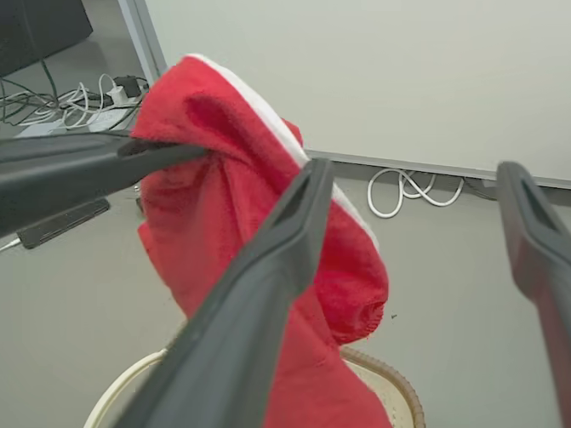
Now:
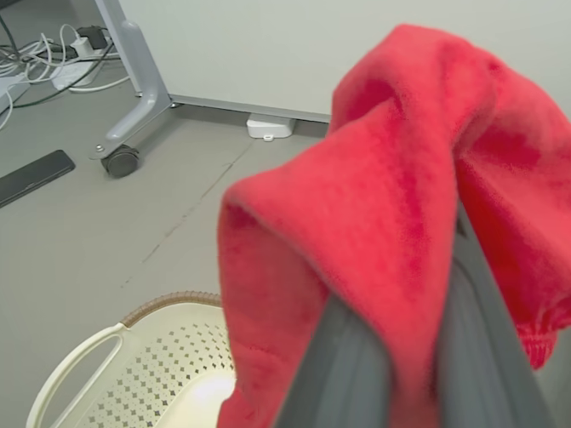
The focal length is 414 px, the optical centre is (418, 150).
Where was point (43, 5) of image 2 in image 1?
[78, 57]
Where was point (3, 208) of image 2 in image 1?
[40, 247]
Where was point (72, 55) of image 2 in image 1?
[108, 103]
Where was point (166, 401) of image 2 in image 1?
out of view
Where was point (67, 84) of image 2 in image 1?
[103, 130]
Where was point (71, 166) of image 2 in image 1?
[106, 206]
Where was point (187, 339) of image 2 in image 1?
hidden
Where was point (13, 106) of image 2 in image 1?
hidden
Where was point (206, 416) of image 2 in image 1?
out of view
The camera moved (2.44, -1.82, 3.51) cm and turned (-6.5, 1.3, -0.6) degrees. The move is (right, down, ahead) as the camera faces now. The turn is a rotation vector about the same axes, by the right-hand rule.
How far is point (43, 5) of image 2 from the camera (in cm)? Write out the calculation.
Same point in image 1: (78, 57)
Lens distortion: too large to triangulate
Depth by eye ≈ 156.2 cm
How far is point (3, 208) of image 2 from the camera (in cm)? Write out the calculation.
Same point in image 1: (40, 247)
Lens distortion: too large to triangulate
Depth by eye ≈ 74.1 cm
